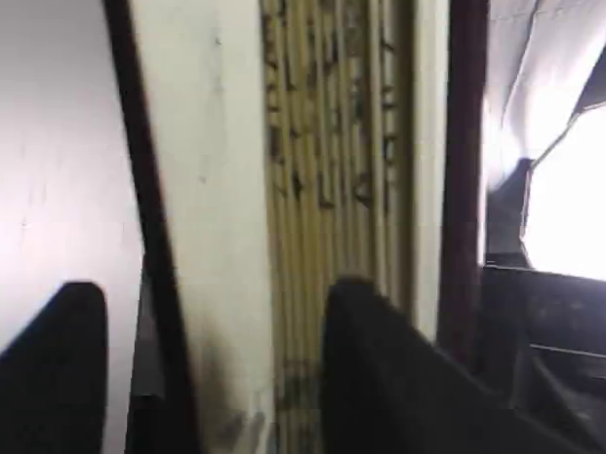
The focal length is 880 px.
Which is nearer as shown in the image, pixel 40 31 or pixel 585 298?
pixel 585 298

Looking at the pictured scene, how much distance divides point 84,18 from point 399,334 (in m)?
0.526

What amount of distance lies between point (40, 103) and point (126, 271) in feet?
0.849

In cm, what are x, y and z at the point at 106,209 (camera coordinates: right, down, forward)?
(-14.6, -1.2, 64.8)

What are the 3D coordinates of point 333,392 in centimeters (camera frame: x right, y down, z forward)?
(0.4, 2.1, 11.7)

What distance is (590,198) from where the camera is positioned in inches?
117.92

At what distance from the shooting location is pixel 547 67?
2.377 metres

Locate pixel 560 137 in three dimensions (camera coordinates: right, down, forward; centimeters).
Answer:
(83.0, -29.5, 295.8)

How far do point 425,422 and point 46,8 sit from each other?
0.461 metres

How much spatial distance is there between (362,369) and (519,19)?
7.021 feet

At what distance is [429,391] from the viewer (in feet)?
0.298

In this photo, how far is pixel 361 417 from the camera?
103mm

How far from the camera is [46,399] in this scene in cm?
8.4

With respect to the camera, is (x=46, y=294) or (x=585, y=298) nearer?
(x=585, y=298)

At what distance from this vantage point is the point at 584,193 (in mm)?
3001

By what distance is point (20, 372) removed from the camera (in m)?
0.089

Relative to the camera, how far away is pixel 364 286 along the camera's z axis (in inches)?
4.66

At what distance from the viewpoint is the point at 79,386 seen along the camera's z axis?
0.311ft

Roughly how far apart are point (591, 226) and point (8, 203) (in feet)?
9.079
